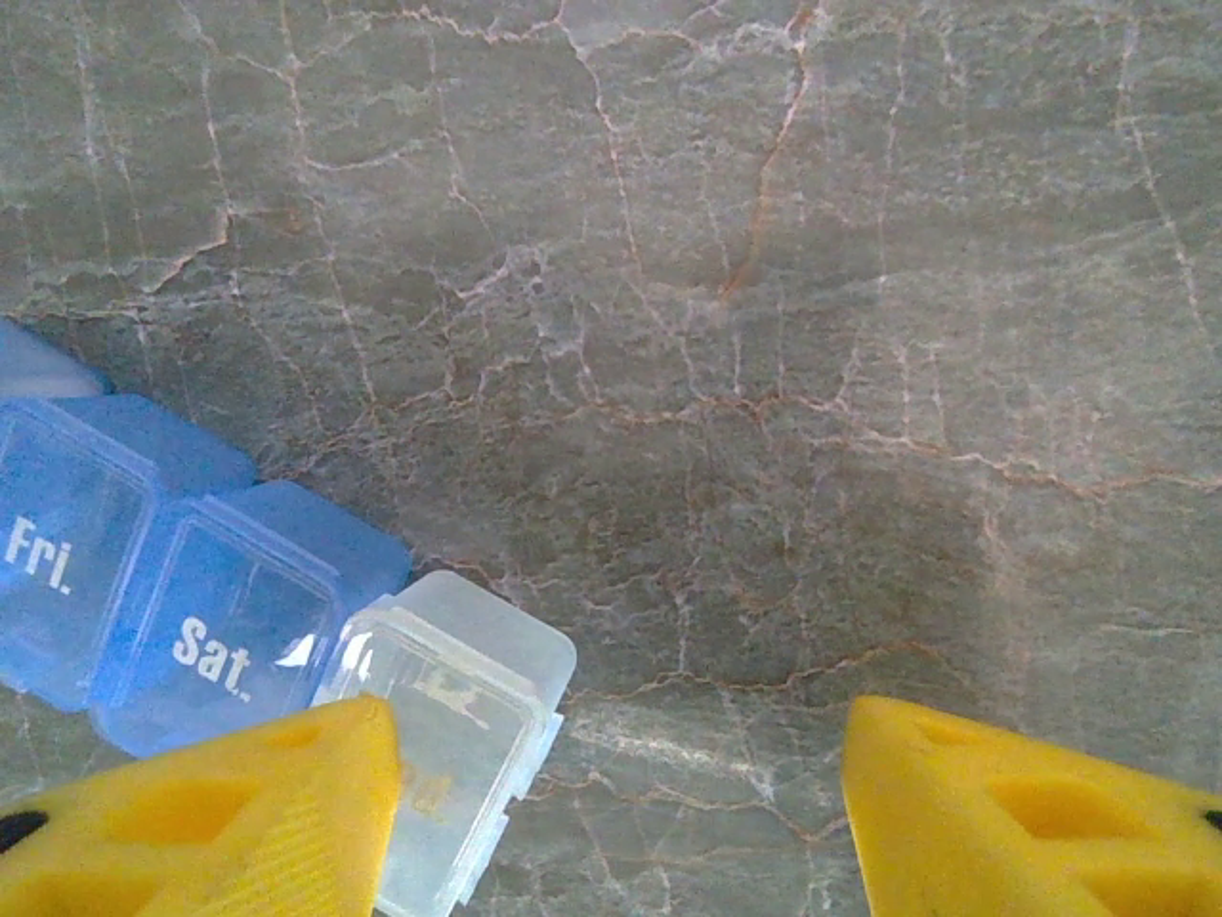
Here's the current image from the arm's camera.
[request] What gripper opening do I need for the container located at x=182, y=593 (inches)?
[reply] 1.1
[request] camera to the container located at x=182, y=593 distance pls
[inches]
[reply] 3.8
